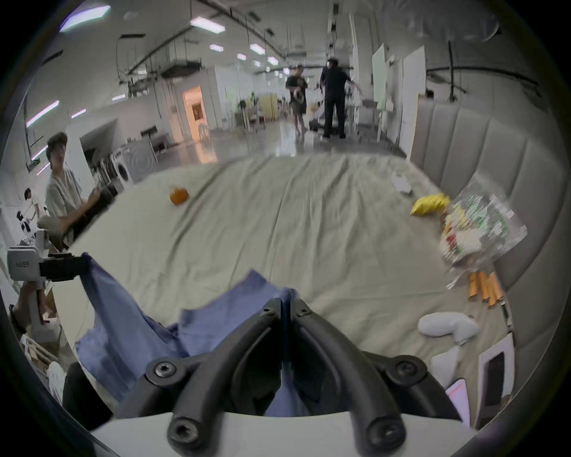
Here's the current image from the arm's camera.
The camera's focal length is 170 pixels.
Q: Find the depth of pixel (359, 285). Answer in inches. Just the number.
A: 10.8
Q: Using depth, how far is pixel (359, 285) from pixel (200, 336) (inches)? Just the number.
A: 11.2
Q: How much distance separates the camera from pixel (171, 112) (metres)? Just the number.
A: 5.026
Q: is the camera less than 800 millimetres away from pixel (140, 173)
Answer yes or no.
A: no
